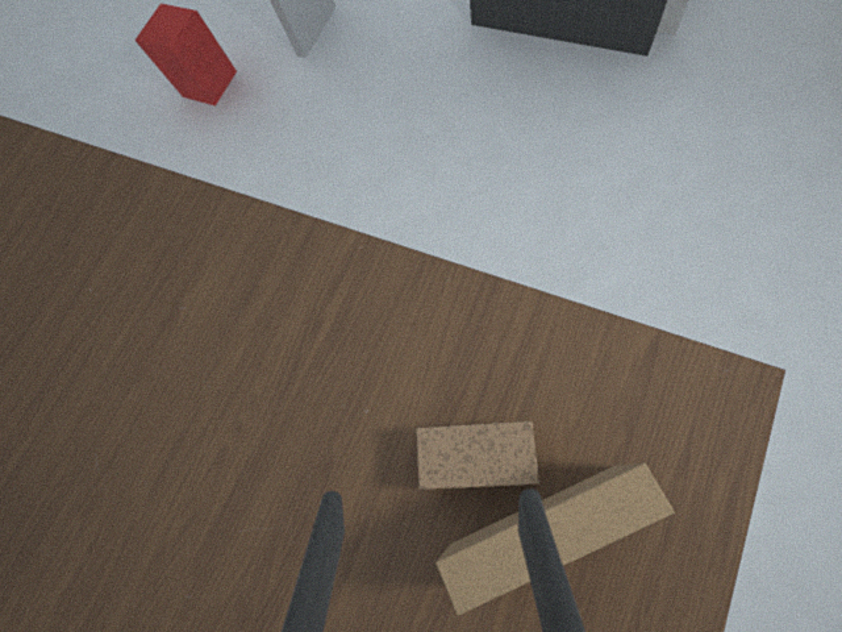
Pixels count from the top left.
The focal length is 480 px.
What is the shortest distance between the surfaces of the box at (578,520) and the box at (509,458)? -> 1.3 cm
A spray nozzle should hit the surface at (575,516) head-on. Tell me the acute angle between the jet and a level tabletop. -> 90 degrees
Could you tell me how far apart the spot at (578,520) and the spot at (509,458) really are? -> 7.4 cm
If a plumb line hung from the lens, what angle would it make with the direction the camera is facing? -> 21 degrees
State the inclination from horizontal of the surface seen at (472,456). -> 0 degrees
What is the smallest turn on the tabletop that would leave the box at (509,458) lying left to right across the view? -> 3 degrees
